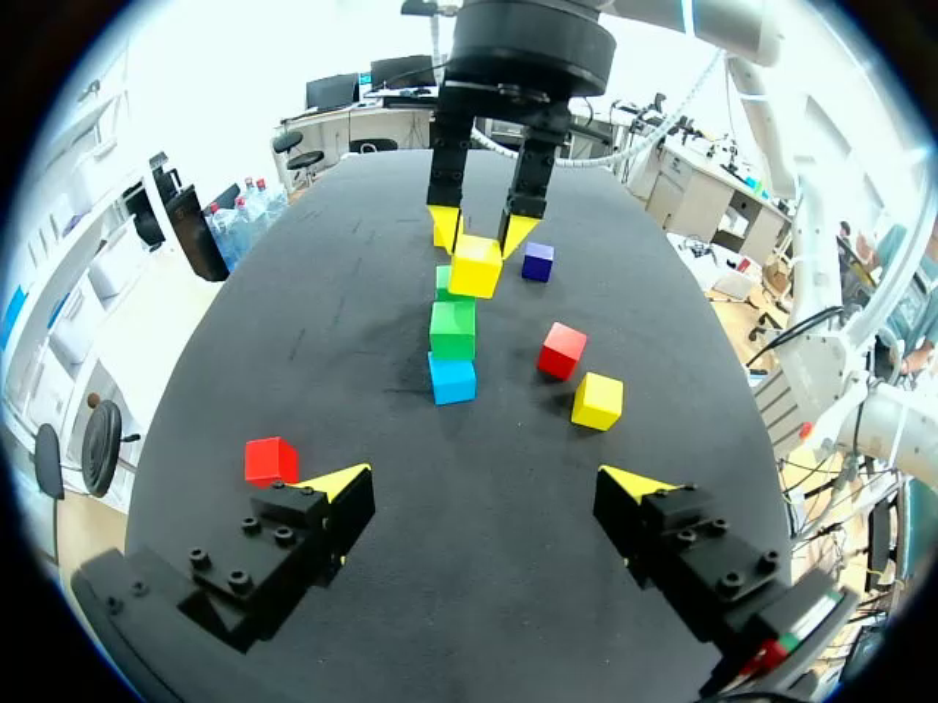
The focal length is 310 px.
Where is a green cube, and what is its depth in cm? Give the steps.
Pixel: (455, 315)
Edges: (452, 302), (452, 359)
Size in pixels = 359 - 302 = 57 px
Real size ≈ 4.0 cm
Distance = focal length · real size / size in pixels = 310 · 4.0 / 57 = 21.8 cm
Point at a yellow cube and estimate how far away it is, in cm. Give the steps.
Pixel: (601, 394)
Edges: (592, 426), (606, 376)
Size in pixels = √((606 - 592)² + (426 - 376)²) = 52 px
Real size ≈ 3.9 cm
Distance = focal length · real size / size in pixels = 310 · 3.9 / 52 = 23.2 cm
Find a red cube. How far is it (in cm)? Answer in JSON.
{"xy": [562, 350], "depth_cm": 23.5}
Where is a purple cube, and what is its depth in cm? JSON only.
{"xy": [538, 255], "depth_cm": 31.0}
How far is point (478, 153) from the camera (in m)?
0.624
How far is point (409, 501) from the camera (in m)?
0.188
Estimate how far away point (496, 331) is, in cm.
28.3
